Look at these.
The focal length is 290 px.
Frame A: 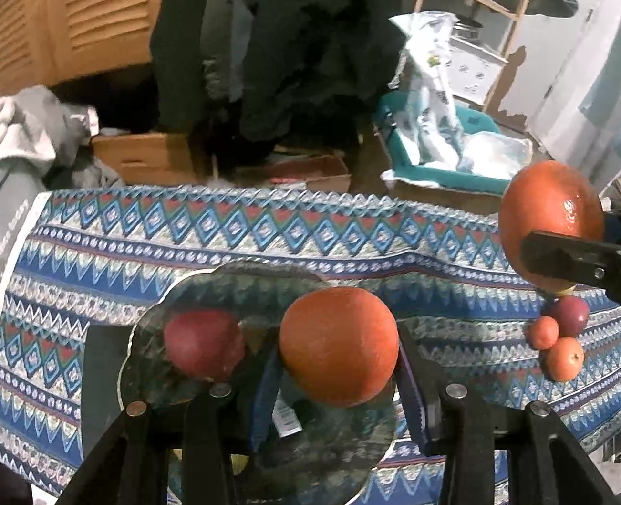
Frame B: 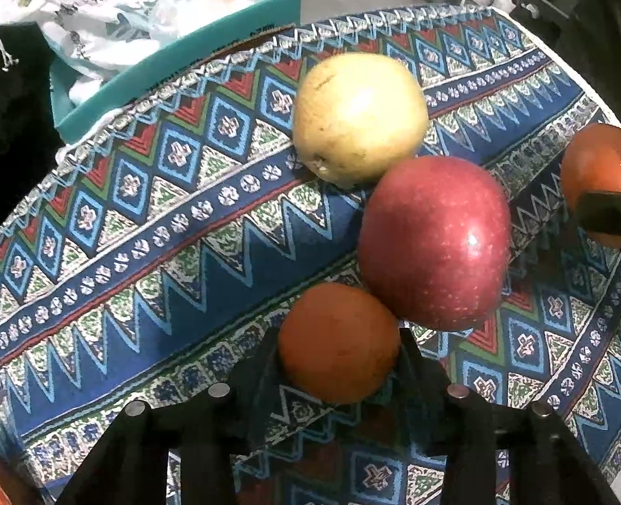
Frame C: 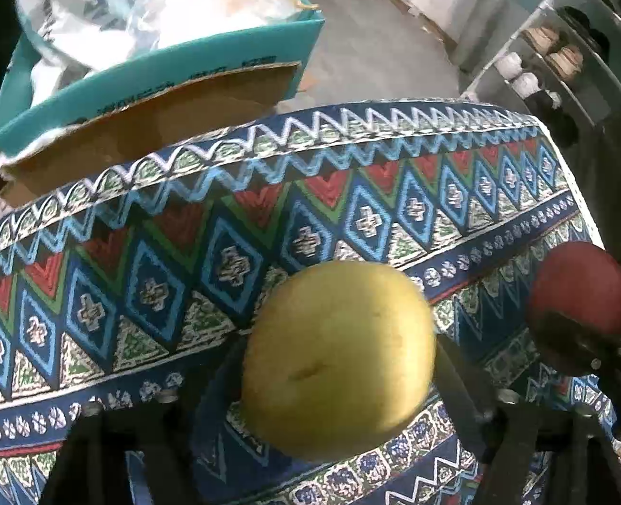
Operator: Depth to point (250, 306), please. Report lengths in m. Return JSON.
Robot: {"value_m": 0.124}
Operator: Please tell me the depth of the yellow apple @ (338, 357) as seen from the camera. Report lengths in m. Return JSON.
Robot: {"value_m": 0.074}
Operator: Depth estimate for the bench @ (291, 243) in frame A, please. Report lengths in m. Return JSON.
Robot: {"value_m": 0.341}
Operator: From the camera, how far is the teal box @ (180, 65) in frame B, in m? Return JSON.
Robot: {"value_m": 0.262}
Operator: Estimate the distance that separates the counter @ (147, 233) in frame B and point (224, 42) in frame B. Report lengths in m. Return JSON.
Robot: {"value_m": 0.273}
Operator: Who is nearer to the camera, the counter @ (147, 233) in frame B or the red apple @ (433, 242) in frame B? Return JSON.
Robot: {"value": "red apple"}
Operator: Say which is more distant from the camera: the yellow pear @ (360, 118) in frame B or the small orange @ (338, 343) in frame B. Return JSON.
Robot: {"value": "yellow pear"}
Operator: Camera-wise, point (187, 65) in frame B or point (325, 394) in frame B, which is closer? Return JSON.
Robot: {"value": "point (325, 394) in frame B"}
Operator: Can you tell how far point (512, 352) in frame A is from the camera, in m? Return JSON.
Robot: {"value_m": 0.295}
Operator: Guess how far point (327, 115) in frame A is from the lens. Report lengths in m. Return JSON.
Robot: {"value_m": 0.583}
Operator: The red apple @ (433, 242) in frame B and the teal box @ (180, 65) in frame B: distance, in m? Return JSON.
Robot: {"value_m": 0.335}
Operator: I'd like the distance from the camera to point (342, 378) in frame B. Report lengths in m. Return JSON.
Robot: {"value_m": 0.086}
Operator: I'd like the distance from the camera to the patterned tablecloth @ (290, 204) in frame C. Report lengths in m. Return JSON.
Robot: {"value_m": 0.132}
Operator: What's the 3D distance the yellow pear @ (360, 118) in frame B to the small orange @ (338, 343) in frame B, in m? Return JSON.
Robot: {"value_m": 0.088}
